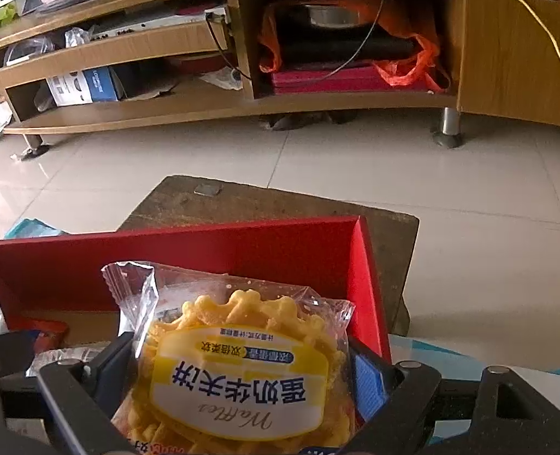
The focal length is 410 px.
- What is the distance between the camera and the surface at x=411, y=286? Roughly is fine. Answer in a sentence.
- The depth of the surface at x=411, y=286 is 59 cm.
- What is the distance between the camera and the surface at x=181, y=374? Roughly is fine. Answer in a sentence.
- The depth of the surface at x=181, y=374 is 11 cm.
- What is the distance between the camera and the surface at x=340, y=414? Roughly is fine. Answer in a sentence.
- The depth of the surface at x=340, y=414 is 11 cm.
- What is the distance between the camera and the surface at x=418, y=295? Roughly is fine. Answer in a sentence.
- The depth of the surface at x=418, y=295 is 57 cm.
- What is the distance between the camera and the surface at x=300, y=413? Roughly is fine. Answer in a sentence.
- The depth of the surface at x=300, y=413 is 11 cm.
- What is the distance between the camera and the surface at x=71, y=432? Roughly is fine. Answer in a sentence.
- The depth of the surface at x=71, y=432 is 6 cm.
